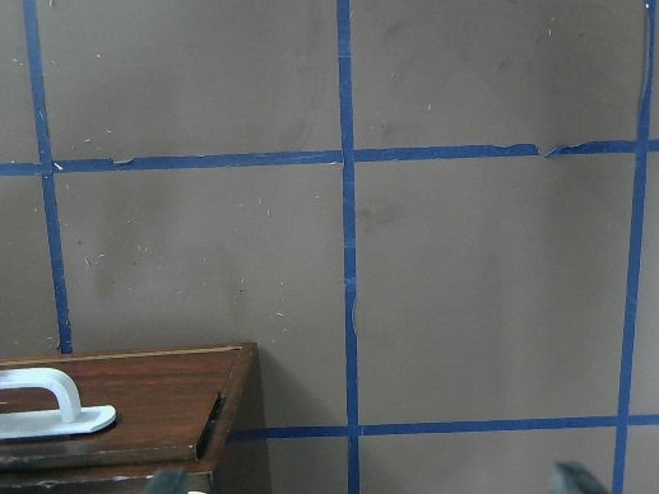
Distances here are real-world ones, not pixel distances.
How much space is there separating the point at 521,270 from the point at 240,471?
303mm

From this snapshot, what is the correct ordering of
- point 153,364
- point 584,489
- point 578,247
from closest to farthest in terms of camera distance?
point 584,489 < point 153,364 < point 578,247

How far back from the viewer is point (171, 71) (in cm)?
47.0

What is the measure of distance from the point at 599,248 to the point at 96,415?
40.8 centimetres

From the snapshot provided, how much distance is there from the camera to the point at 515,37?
470 mm

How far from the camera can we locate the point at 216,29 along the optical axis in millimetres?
465

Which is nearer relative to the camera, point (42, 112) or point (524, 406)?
point (42, 112)

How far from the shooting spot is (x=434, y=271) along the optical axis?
1.634 ft

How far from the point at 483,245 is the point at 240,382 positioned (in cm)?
22.8

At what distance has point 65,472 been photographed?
1.003 feet

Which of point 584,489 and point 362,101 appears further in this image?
point 362,101

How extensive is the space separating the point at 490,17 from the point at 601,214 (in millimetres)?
183

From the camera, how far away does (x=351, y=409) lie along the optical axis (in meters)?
0.52

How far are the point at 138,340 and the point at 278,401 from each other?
13.2cm

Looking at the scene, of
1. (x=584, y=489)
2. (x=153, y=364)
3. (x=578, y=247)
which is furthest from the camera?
(x=578, y=247)

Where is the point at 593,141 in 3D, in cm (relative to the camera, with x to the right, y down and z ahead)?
(21.3, -8.5, 48.4)

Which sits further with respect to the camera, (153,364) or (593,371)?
(593,371)

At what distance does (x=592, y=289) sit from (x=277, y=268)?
0.27 metres

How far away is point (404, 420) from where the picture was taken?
1.699ft

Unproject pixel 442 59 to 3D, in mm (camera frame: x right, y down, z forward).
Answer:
(89, -148, 472)

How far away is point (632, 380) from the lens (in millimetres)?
516

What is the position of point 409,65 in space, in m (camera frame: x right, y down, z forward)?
(0.063, -0.143, 0.472)

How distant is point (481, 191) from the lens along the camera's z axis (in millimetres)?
488
